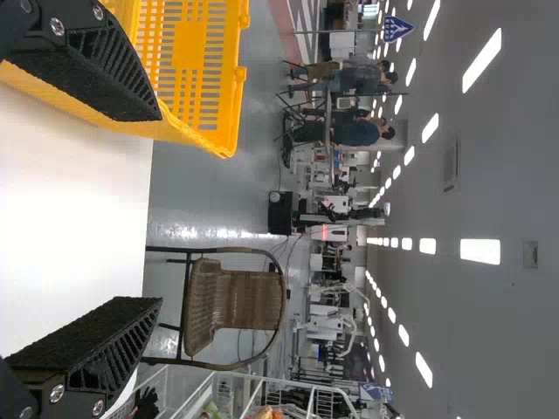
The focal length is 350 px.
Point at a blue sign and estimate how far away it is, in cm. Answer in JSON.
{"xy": [396, 28], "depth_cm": 558.3}
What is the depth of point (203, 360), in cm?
274.4
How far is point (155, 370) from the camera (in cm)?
190.4
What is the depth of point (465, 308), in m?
4.580
